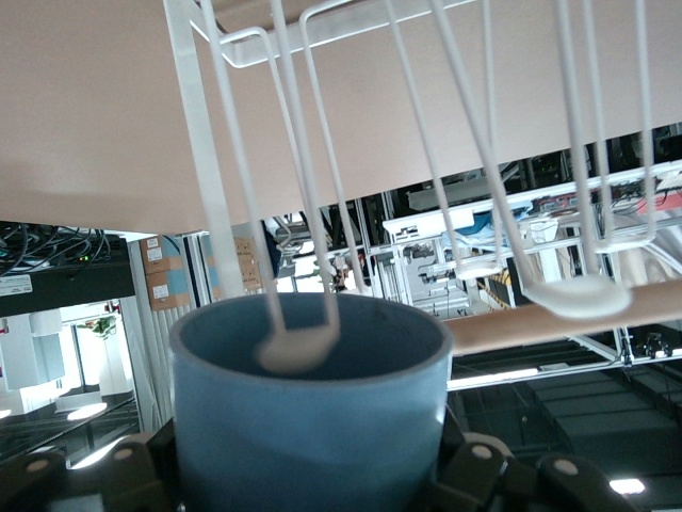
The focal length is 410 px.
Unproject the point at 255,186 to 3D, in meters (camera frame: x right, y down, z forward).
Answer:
(-0.125, -0.105, 0.580)

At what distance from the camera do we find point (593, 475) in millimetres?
99

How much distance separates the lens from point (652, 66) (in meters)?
0.411

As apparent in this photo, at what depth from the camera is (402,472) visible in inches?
3.59

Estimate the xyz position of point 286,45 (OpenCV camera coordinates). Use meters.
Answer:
(-0.031, -0.113, 0.216)

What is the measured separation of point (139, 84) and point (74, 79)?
34mm

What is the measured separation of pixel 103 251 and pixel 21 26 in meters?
0.701

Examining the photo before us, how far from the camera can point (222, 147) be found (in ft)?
1.320

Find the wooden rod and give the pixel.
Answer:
[566,323]

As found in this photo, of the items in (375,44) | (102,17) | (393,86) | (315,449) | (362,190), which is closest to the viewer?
(315,449)

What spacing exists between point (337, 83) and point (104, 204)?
0.373 meters

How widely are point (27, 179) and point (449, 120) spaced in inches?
16.78

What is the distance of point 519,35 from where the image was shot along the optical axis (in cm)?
29.0

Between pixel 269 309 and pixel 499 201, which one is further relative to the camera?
pixel 499 201

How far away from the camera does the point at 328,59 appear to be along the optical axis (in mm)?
271

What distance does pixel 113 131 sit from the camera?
31.7cm

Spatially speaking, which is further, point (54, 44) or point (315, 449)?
point (54, 44)

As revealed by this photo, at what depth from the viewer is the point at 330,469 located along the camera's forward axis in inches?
3.32
